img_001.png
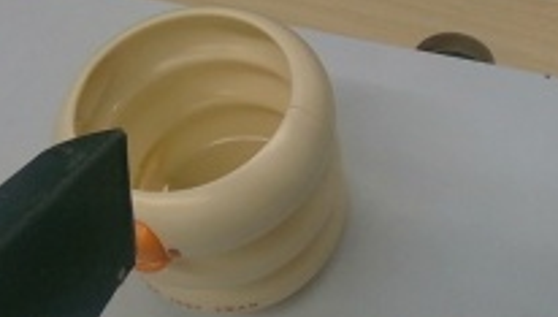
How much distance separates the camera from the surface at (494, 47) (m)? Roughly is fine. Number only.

0.34

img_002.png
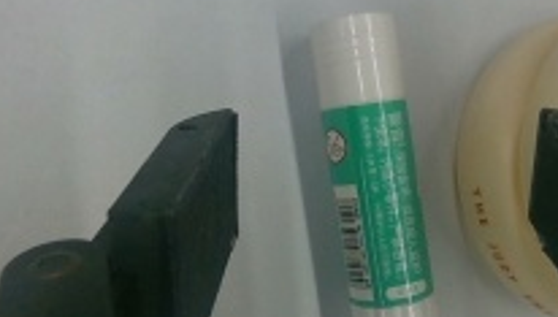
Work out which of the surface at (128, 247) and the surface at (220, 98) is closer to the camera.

surface at (128, 247)

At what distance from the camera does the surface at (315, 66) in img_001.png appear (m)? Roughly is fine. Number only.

0.21

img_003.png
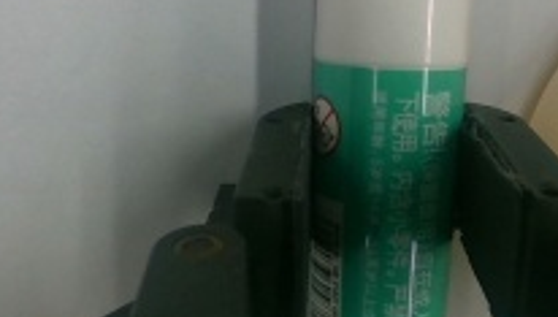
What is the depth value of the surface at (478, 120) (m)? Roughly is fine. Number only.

0.09

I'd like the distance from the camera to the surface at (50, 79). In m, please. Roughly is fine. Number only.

0.09

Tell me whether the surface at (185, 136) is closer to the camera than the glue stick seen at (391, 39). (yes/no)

No.

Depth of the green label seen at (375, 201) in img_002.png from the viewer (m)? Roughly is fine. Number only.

0.16

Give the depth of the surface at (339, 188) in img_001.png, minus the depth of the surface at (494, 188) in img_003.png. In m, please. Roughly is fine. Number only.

0.17

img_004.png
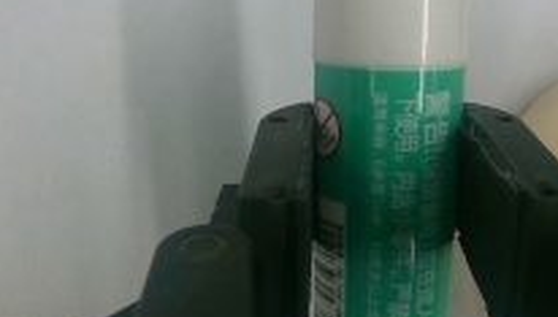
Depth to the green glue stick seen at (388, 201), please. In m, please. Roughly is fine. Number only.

0.09

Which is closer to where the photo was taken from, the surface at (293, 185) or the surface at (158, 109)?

surface at (293, 185)

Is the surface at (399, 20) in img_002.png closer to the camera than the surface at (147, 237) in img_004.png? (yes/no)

No.

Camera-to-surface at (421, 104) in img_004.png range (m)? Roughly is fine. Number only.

0.09

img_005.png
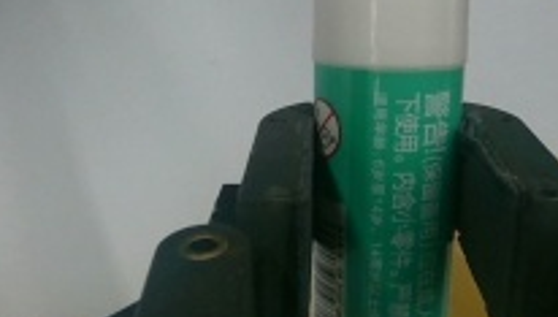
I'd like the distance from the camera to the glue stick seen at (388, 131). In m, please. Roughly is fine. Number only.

0.09

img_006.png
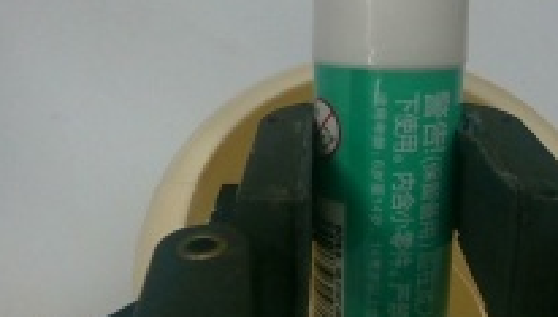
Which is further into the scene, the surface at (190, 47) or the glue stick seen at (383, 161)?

surface at (190, 47)

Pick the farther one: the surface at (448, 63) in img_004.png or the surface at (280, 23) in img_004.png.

surface at (280, 23) in img_004.png

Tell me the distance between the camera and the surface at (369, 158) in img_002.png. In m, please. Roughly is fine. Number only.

0.16

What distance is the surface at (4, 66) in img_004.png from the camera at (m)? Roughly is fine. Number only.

0.14

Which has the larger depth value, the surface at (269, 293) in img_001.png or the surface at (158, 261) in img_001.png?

surface at (269, 293) in img_001.png

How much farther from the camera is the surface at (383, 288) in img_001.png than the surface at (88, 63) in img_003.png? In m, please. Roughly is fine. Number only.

0.17

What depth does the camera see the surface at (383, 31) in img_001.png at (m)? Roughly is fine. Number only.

0.36

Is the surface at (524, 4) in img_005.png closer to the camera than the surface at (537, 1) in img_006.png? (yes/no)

No.

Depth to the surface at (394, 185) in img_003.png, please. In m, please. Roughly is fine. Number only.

0.08

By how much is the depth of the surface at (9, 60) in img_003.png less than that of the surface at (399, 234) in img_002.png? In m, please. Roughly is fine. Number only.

0.07

